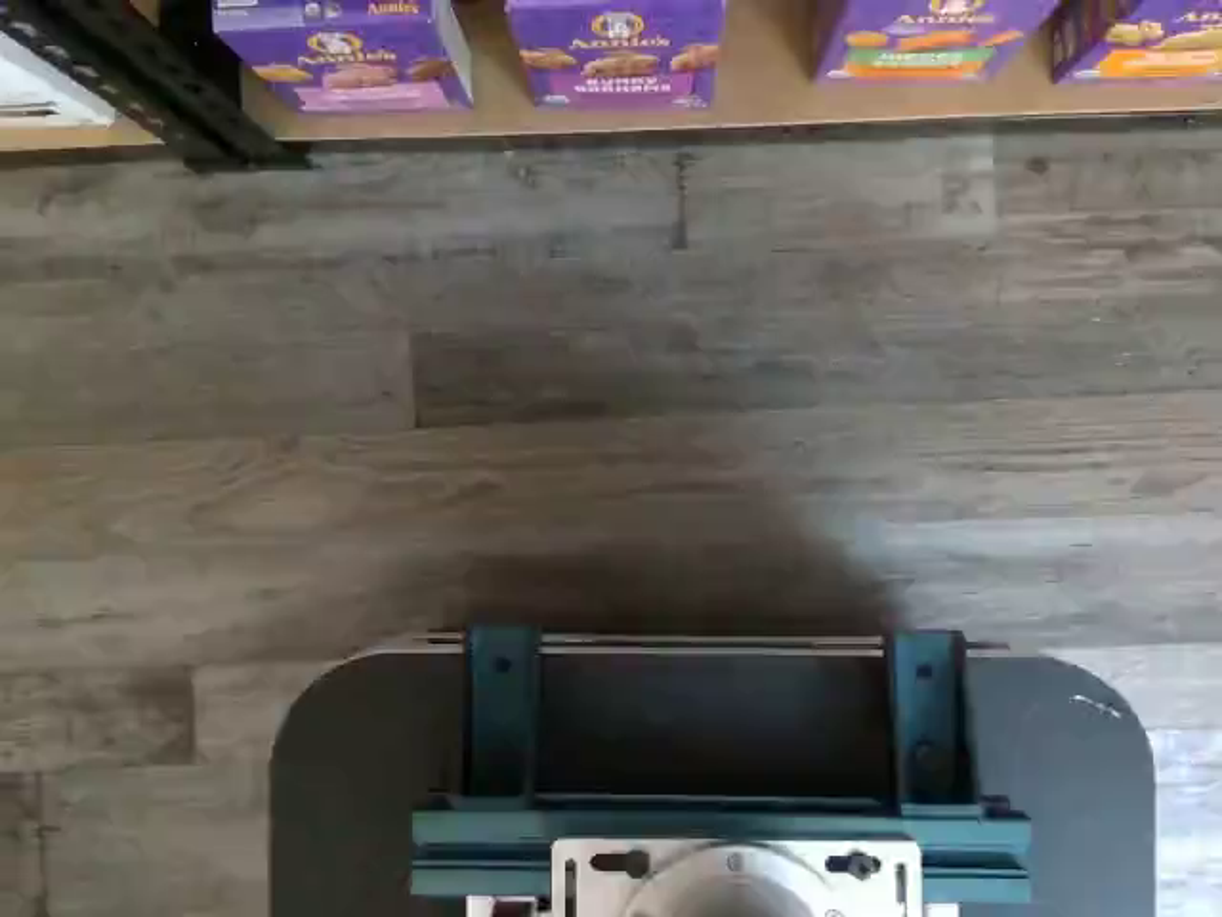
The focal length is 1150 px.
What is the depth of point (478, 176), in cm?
99.5
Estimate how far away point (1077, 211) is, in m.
0.99
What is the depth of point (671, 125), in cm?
92.7
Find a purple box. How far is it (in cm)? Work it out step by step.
Location: (333, 56)
Edges: (239, 56), (468, 56)
Span in pixels = 468 - 239 = 229 px
True span ≈ 16.5 cm
Depth = focal length × true span / span in pixels = 1150 × 16.5 / 229 = 82.9 cm
